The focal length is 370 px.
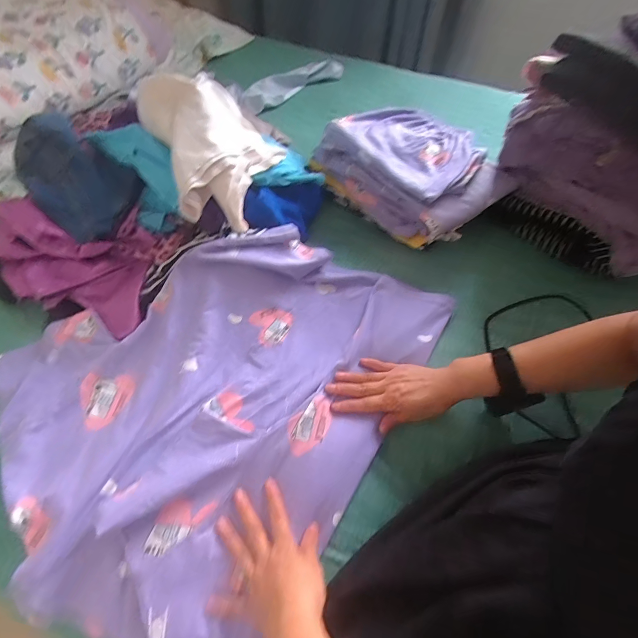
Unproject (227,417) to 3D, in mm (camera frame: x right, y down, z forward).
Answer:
(-124, 135, 497)

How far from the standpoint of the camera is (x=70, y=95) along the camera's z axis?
792mm

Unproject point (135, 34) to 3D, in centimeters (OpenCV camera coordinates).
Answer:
(-43.1, -66.9, 85.9)

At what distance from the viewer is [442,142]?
0.697 m

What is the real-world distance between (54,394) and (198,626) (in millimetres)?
346

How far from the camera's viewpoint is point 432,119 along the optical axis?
0.751 metres

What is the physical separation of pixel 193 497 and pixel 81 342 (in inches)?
11.21

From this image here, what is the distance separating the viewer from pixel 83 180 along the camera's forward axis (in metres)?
0.613

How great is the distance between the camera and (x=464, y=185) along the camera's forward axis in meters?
0.644

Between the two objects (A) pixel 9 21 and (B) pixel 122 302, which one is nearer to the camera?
(B) pixel 122 302

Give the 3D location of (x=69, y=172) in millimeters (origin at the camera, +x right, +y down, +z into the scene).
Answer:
(-412, -242, 603)

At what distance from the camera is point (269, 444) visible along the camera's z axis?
1.558 feet

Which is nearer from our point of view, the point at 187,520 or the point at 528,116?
the point at 187,520

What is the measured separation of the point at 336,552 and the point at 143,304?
16.96 inches

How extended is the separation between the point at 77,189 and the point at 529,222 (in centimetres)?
80.5

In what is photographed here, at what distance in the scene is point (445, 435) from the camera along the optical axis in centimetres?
50.0

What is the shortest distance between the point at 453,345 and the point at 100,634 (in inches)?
21.86

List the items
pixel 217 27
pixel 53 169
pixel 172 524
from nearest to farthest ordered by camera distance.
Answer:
pixel 172 524 → pixel 53 169 → pixel 217 27

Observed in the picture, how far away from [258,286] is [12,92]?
25.31 inches

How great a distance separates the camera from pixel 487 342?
22.38 inches

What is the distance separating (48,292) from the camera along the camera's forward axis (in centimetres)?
56.8

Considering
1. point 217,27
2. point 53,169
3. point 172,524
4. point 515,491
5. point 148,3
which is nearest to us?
point 515,491

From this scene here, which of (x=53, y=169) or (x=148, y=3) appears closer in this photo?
(x=53, y=169)
